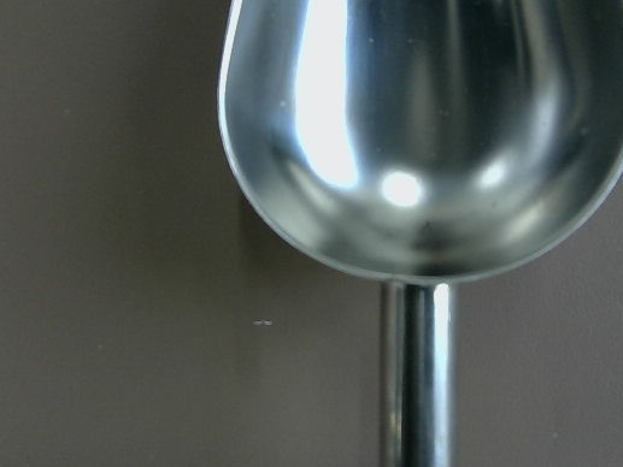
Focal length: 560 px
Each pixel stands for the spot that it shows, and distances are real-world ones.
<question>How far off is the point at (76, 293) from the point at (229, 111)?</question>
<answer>10.1 centimetres.</answer>
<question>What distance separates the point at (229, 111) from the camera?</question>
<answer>14.3 centimetres.</answer>
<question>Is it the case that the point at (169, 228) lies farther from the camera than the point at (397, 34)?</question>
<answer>Yes.</answer>
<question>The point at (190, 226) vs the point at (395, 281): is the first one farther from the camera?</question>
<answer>Yes.</answer>
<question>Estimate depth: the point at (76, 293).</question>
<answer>20.3 centimetres.</answer>
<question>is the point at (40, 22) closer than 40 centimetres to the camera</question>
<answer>Yes.</answer>
